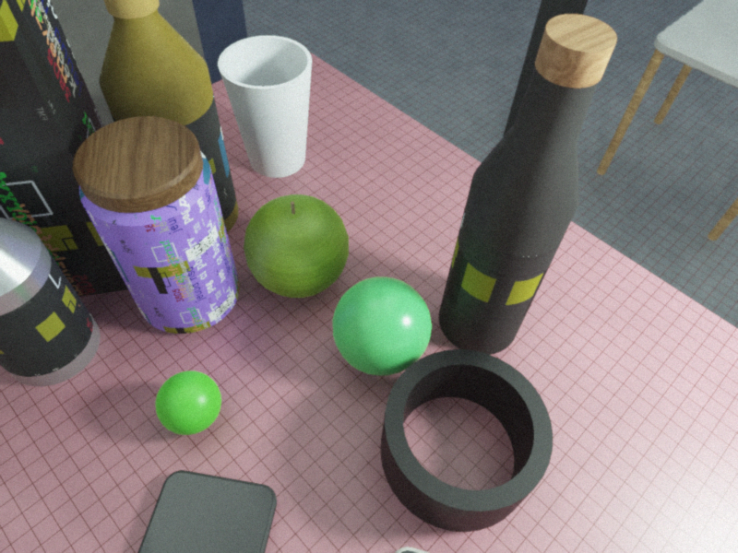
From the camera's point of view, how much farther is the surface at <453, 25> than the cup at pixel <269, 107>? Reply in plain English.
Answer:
The surface at <453, 25> is farther by 74.1 inches.
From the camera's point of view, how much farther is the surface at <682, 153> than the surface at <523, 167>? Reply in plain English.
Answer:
The surface at <682, 153> is farther by 63.2 inches.
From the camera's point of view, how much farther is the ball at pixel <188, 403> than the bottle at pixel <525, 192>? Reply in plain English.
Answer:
The ball at pixel <188, 403> is farther by 2.0 inches.
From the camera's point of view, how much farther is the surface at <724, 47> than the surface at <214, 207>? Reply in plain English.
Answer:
The surface at <724, 47> is farther by 42.8 inches.
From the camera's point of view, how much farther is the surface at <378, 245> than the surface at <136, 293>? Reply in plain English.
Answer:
The surface at <378, 245> is farther by 3.7 inches.
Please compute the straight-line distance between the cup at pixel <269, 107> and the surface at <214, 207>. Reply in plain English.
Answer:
It's about 5.1 inches.
